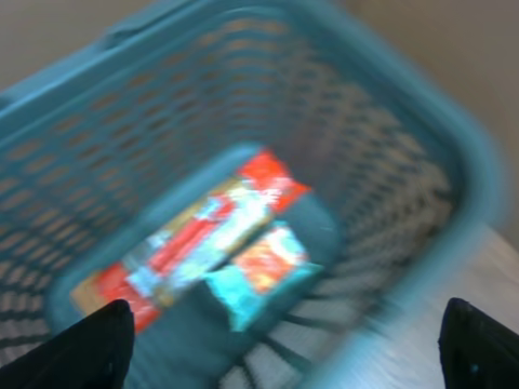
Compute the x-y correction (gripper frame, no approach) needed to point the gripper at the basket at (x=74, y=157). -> Move 19.8 cm to the left and 4.4 cm down.
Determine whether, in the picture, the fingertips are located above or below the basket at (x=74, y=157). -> In the picture, the fingertips are below the basket at (x=74, y=157).
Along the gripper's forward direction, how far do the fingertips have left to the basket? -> 25.1 cm along the approach axis.
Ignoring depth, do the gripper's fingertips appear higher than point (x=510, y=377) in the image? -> Yes.
